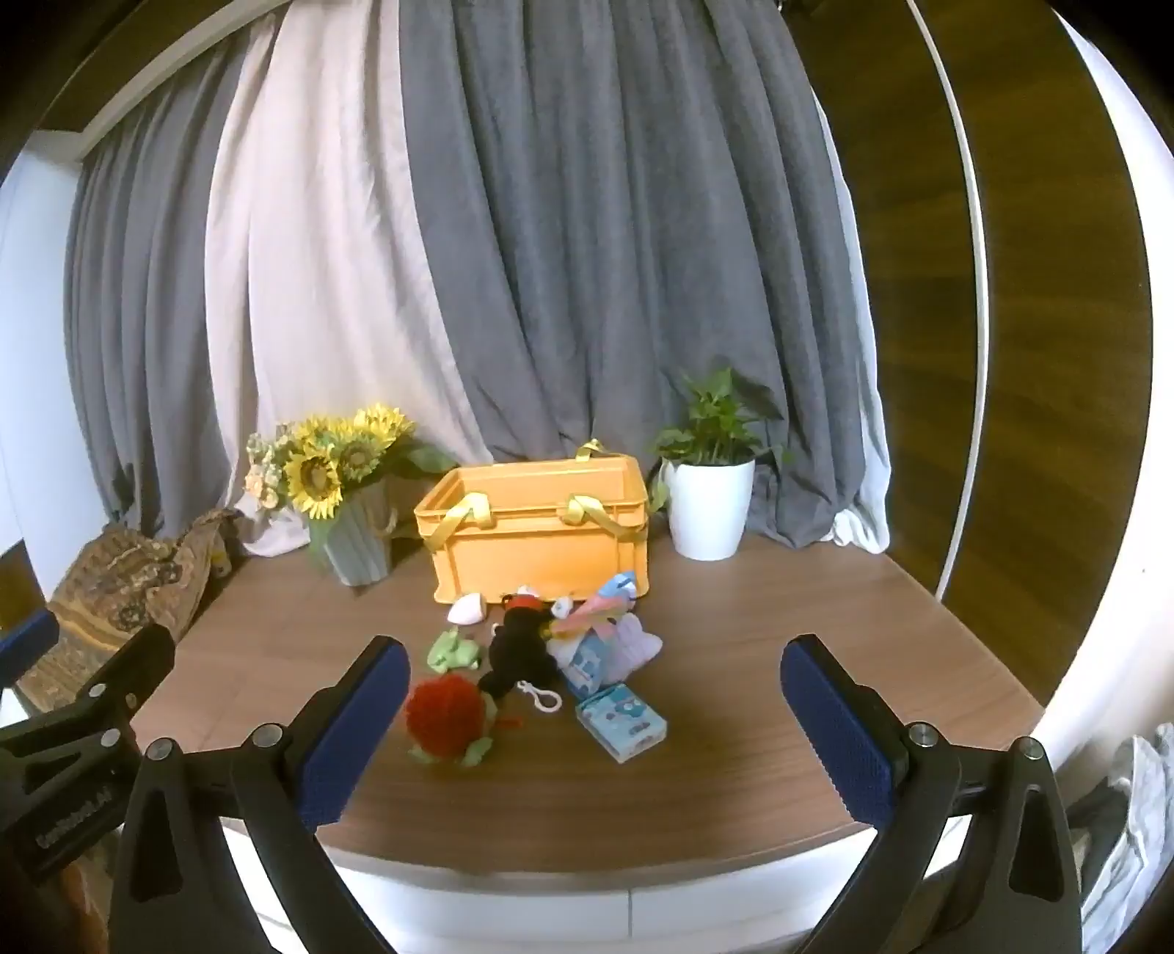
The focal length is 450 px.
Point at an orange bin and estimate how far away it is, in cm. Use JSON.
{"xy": [556, 528], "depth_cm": 53.1}
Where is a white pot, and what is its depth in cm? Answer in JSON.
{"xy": [706, 498], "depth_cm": 61.0}
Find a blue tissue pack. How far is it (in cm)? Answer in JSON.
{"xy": [617, 717], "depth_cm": 36.5}
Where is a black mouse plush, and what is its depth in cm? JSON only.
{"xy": [519, 657], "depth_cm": 43.6}
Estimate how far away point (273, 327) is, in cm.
58.6
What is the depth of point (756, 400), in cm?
66.4
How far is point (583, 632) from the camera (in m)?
0.434
